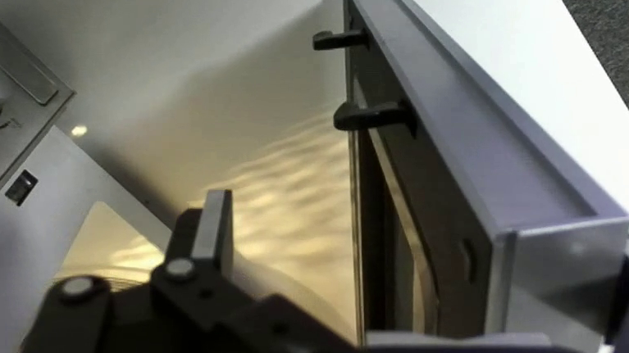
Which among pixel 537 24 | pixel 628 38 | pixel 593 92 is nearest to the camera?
pixel 537 24

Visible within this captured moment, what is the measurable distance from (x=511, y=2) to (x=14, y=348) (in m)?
0.330

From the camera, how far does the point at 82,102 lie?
362 millimetres

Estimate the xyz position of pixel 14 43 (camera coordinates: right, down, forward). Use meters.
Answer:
(-0.177, -0.078, 0.315)

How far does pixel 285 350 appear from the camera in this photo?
0.087m

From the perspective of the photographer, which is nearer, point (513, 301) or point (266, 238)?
point (513, 301)

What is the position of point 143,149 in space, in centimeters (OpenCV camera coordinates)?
(-11.9, -1.9, 38.3)

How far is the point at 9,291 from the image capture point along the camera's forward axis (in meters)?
0.254

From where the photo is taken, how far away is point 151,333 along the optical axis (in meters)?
0.111

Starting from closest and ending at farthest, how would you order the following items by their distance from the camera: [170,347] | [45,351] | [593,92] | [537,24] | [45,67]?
[45,351] < [170,347] < [45,67] < [537,24] < [593,92]

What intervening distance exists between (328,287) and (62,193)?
8.73 inches

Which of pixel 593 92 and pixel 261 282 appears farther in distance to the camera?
pixel 261 282

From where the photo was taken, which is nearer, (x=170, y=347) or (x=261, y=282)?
(x=170, y=347)

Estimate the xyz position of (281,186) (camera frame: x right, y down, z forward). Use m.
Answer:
(-0.024, 0.007, 0.406)

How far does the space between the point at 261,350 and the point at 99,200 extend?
29.6 centimetres

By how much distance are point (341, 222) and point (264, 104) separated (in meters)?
0.112

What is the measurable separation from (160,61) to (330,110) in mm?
116

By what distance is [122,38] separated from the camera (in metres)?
0.342

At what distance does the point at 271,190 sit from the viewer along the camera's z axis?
16.01 inches

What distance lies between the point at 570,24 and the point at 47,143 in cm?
33.5

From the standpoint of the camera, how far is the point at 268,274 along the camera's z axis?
0.446m

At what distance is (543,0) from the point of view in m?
0.351

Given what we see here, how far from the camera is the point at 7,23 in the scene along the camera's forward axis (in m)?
0.332
